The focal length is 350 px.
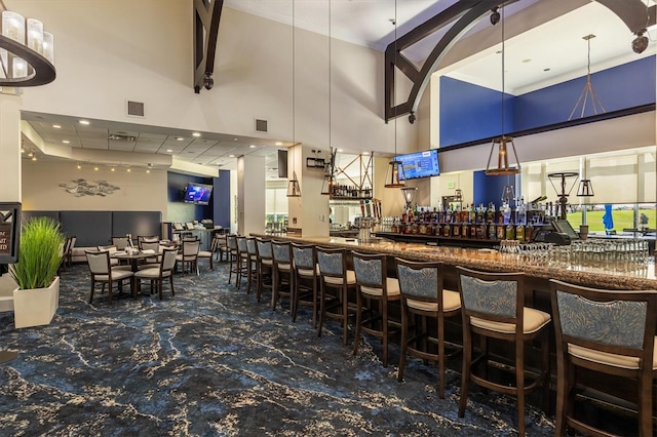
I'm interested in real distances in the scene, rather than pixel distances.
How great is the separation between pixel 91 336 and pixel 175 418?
2389mm

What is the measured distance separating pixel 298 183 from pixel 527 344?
5.73 m

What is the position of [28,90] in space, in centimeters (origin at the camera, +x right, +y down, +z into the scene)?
(-446, -190, 522)

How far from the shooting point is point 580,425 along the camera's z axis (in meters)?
1.95

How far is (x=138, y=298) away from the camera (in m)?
6.10

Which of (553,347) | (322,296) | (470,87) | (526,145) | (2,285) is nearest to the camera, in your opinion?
(553,347)

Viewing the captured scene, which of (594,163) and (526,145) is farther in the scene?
(594,163)

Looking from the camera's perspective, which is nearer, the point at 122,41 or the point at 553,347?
the point at 553,347

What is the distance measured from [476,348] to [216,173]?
1246 cm

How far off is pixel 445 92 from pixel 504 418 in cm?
789

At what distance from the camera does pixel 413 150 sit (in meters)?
8.98

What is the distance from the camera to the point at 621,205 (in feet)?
25.5

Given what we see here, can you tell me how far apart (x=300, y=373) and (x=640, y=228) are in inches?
320

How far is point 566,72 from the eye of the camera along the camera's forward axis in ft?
28.7

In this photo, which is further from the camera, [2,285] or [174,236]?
[174,236]

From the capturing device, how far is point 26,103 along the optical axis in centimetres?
519

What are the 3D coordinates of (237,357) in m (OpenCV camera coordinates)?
(-0.90, 1.38, 3.49)

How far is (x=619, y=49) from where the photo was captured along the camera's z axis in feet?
24.5

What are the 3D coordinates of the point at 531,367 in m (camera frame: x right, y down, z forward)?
(1.58, 1.17, 2.74)

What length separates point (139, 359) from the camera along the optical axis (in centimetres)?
347

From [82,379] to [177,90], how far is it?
4.93 metres

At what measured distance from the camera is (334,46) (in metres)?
7.97

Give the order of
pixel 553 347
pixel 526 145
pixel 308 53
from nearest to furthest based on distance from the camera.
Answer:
pixel 553 347
pixel 526 145
pixel 308 53
